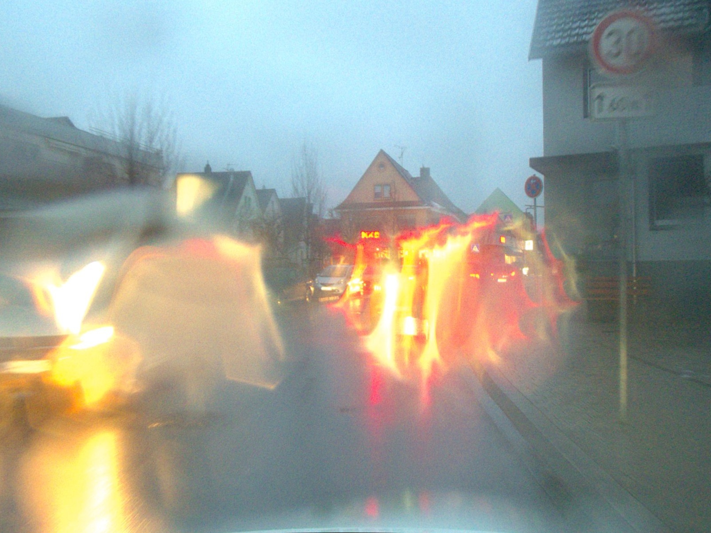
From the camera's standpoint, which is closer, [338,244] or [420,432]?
[420,432]

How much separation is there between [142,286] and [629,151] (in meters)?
12.4

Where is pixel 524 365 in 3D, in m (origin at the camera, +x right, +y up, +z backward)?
(2.50, -1.40, -10.69)

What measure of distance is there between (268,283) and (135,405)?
18515 mm

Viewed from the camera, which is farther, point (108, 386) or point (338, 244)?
point (338, 244)

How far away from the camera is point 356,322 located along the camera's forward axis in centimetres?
1782

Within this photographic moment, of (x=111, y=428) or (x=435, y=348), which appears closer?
(x=111, y=428)

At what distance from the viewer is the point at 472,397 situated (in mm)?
8444

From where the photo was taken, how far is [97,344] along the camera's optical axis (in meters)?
8.09

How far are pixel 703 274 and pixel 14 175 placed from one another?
35.5 metres

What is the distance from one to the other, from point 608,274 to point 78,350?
12976 mm

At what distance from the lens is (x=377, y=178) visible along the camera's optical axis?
7618 centimetres

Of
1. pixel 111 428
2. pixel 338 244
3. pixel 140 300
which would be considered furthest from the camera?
pixel 338 244

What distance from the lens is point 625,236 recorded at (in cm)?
1844

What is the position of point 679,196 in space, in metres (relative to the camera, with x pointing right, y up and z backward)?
(7.48, 1.53, -16.73)

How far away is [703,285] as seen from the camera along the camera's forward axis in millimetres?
16357

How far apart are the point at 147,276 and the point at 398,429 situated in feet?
13.9

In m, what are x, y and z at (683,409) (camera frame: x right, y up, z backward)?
(3.22, -1.34, -7.13)

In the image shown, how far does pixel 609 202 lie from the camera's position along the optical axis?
18.8 m

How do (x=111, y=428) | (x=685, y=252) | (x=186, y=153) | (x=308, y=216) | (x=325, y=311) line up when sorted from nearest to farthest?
(x=111, y=428)
(x=685, y=252)
(x=186, y=153)
(x=308, y=216)
(x=325, y=311)

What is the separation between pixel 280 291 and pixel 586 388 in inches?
752

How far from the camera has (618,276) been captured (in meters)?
17.0

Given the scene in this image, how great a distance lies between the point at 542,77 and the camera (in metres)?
6.78
